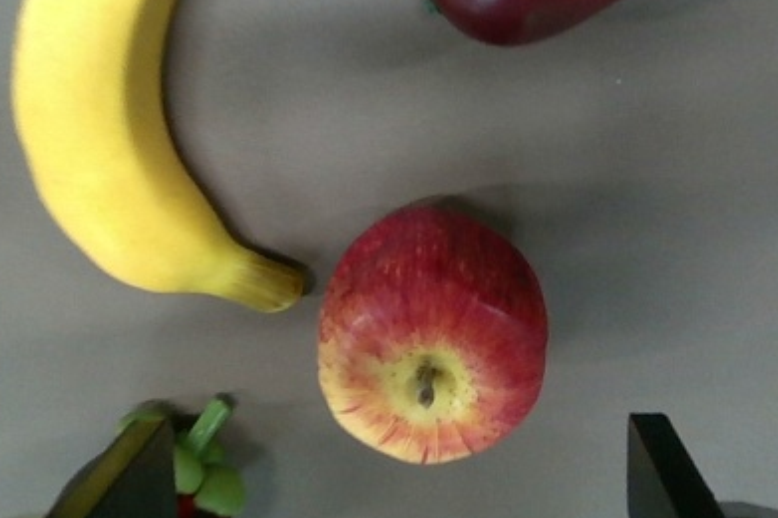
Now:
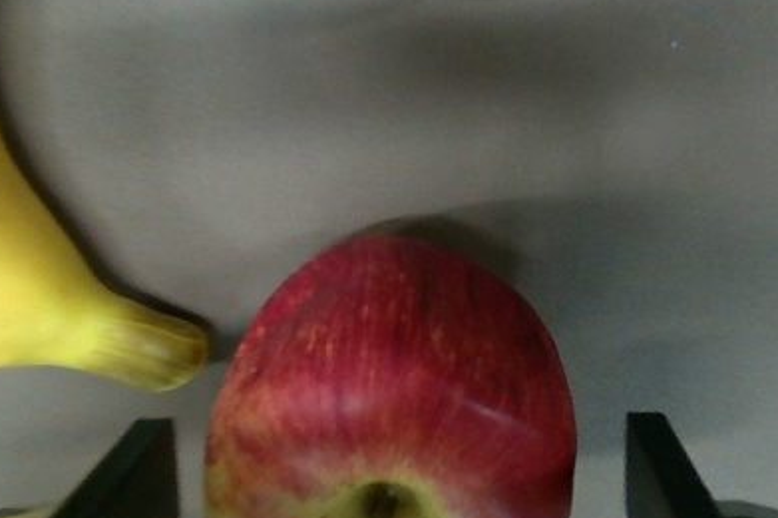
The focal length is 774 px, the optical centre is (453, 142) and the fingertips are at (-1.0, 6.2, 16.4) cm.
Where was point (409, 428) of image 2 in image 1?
[446, 318]
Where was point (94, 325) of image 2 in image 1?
[232, 266]
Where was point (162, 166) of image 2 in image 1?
[273, 161]
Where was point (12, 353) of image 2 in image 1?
[181, 283]
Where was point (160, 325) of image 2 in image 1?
[272, 268]
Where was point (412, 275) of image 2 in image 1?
[446, 231]
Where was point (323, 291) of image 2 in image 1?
[389, 241]
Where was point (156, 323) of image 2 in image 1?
[270, 266]
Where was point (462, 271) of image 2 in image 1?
[476, 231]
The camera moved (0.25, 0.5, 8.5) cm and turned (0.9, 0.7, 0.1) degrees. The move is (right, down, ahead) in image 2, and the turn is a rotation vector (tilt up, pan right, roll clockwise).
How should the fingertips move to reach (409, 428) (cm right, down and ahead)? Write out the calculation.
Match in image 1: (446, 318)
Lens distortion: small
With the camera's turn undone = (446, 318) rotated by (-0.9, -0.7, -0.1) degrees = (437, 331)
Parallax in y = 331 − 428 = -97 px
Pixels from centre = 331 − 142 = 189 px
Depth = (focal length × move down − pixels from centre × move ahead) ÷ parallax = (774 × 0.5 − 189 × 8.5) ÷ (-97) = (387 − 1606.5) ÷ (-97) = -1219.5 ÷ (-97) = 12.6 cm
Right of the camera = (x − centre x) × depth ÷ focal length = (409 − 453) × 12.6 ÷ 774 = -0.7 cm
Down from the camera = (y − centre y) × depth ÷ focal length = (428 − 142) × 12.6 ÷ 774 = 4.7 cm
From the fingertips = (right, down, depth) − fingertips = (-0.7, 4.7, 12.6) − (-1.0, 6.2, 16.4) = (0.3, -1.5, -3.8) cm
Would closing now pinch that exact spot? no
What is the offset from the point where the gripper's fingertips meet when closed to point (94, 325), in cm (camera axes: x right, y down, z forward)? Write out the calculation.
Match in image 1: (232, 266)
Lens distortion: small
With the camera's turn undone = (232, 266) rotated by (-0.9, -0.7, -0.1) degrees = (221, 279)
Parallax in x = 221 − 94 = 127 px
Pixels from centre = 221 − 453 = -232 px
Depth = (focal length × move right − pixels from centre × move ahead) ÷ parallax = (774 × 0.25 − (-232) × 8.5) ÷ 127 = (193.5 − (-1972)) ÷ 127 = 2165.5 ÷ 127 = 17.1 cm
Right of the camera = (x − centre x) × depth ÷ focal length = (94 − 453) × 17.1 ÷ 774 = -7.9 cm
Down from the camera = (y − centre y) × depth ÷ focal length = (325 − 142) × 17.1 ÷ 774 = 4.0 cm
From the fingertips = (right, down, depth) − fingertips = (-7.9, 4.0, 17.1) − (-1.0, 6.2, 16.4) = (-6.9, -2.2, 0.7) cm
Would closing now pinch that exact spot? no
